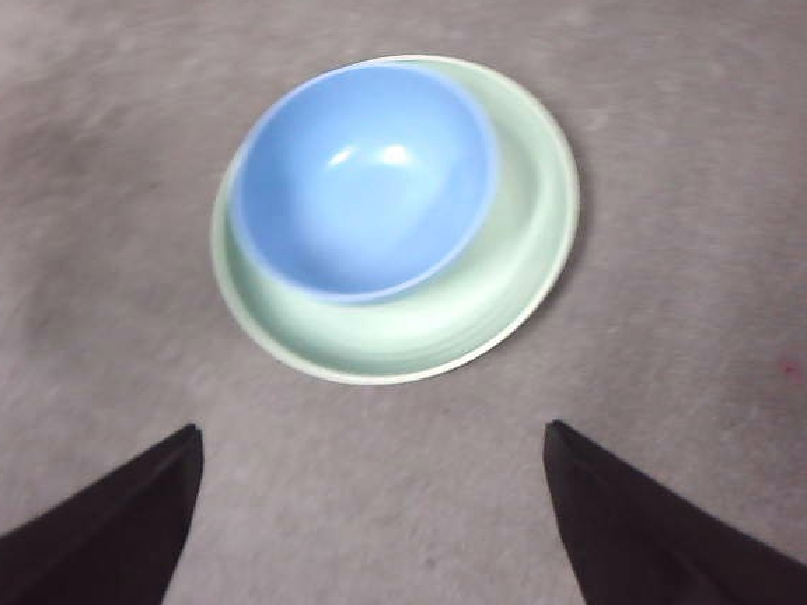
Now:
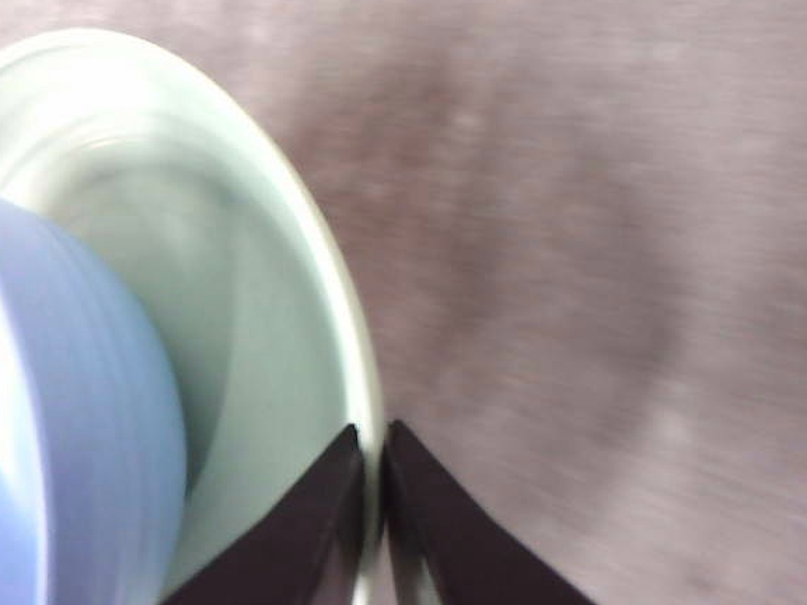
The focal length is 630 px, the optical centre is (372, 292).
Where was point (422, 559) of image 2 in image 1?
on the gripper
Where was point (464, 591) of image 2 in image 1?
on the gripper
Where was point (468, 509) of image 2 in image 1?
on the gripper
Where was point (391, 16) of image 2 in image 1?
out of view
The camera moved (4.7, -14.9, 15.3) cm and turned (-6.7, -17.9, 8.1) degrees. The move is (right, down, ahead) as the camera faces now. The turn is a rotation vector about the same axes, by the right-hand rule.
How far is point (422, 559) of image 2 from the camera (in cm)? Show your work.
Match in image 1: it moves with the camera, so can't triangulate
Depth by eye ≈ 8.2 cm
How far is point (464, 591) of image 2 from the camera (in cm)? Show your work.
Match in image 1: it moves with the camera, so can't triangulate
Depth by eye ≈ 7.0 cm
